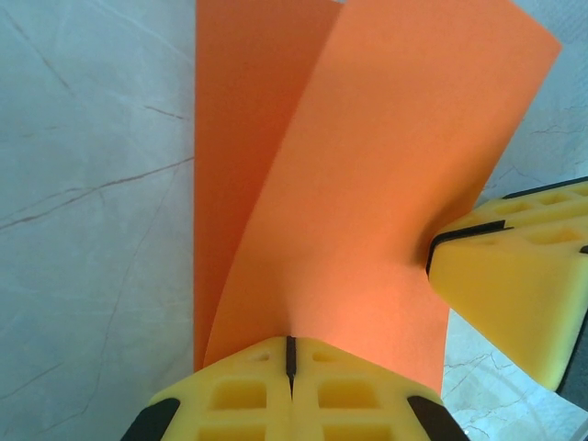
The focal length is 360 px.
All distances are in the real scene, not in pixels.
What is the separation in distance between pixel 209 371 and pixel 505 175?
12.7 centimetres

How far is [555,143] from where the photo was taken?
6.02 inches

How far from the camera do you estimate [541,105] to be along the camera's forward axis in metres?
0.139

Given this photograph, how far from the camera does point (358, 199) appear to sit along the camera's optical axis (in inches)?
3.75

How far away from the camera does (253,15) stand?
69mm

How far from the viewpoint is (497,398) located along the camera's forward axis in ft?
0.599

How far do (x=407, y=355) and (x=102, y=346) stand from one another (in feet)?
0.322

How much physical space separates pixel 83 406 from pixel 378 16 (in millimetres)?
105

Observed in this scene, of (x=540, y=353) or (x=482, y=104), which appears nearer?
(x=540, y=353)

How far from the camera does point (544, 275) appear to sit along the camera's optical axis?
0.262 feet

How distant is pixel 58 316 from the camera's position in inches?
2.48

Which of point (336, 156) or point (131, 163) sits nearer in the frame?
point (131, 163)

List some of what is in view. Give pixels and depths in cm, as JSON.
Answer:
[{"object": "paper", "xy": [367, 184], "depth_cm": 9.6}]

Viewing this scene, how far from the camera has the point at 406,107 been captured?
0.097m

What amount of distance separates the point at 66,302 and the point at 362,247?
7.1 centimetres

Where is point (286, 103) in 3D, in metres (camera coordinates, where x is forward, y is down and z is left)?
(0.077, -0.025, 0.001)

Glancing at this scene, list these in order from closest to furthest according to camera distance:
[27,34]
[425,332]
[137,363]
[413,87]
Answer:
[27,34], [137,363], [413,87], [425,332]

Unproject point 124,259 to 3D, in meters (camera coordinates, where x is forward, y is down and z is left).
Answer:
(0.067, 0.007, 0.031)
